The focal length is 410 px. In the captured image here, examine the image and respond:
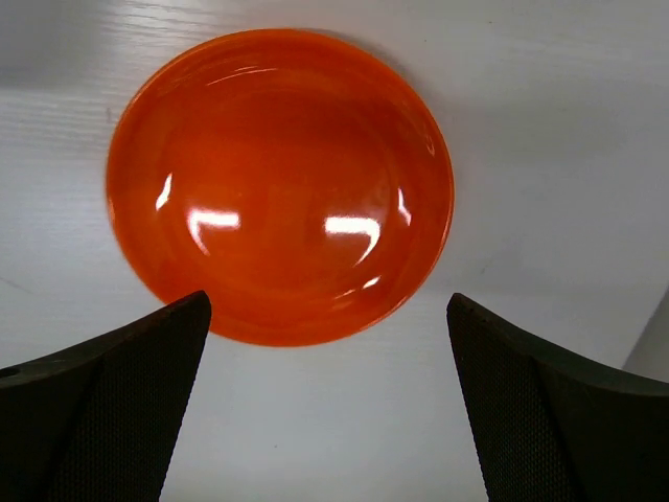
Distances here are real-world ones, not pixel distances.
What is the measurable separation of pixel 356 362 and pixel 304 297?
6.3 cm

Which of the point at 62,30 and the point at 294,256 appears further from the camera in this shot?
the point at 294,256

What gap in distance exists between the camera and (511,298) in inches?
9.38

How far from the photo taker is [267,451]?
292 mm

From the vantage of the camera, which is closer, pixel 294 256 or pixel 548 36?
pixel 548 36

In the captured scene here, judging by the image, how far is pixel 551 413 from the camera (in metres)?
0.074

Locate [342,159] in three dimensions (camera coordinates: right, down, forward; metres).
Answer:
(-0.001, -0.040, 0.184)

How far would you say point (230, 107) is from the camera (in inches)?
6.56

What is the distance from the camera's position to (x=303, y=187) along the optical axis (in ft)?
0.620

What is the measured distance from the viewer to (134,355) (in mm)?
95

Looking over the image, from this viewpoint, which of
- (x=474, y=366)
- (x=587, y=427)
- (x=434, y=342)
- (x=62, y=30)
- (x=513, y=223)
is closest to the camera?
(x=587, y=427)

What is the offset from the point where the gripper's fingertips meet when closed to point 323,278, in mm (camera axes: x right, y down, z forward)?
(-5, -3, 67)

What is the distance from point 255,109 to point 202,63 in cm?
2.6

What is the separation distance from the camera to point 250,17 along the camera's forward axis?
15.5 centimetres

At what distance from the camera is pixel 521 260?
225 mm

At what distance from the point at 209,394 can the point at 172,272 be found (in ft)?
0.323

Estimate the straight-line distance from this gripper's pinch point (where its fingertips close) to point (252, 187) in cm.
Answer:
7.0

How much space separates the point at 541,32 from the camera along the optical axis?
0.548ft

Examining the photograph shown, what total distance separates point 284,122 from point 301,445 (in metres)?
0.227

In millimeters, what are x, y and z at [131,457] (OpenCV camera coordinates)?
(-49, 49, 94)

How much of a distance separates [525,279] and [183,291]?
7.31 inches

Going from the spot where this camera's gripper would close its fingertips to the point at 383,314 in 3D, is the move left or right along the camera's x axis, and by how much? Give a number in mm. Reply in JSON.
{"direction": "right", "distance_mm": 27}

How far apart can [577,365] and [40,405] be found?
0.098m

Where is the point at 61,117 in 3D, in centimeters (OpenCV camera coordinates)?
(-11.7, -5.4, 16.7)

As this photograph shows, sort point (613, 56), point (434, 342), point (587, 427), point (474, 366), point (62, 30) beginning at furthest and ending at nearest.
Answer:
1. point (434, 342)
2. point (613, 56)
3. point (62, 30)
4. point (474, 366)
5. point (587, 427)

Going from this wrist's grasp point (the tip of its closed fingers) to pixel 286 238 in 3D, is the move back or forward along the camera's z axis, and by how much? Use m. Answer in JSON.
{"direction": "forward", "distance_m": 0.053}

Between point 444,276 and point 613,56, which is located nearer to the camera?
point 613,56
